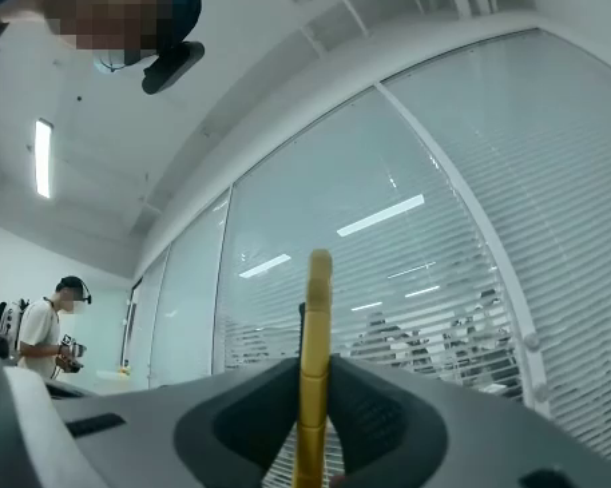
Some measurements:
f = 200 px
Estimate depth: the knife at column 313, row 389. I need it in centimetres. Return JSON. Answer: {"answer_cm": 8.9}
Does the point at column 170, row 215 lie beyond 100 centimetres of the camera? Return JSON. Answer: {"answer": true}
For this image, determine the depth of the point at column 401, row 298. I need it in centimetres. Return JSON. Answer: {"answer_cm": 46.0}
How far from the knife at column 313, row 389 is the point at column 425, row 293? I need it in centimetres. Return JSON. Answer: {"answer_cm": 44.4}
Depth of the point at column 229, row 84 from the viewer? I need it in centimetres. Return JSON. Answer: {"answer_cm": 159.2}
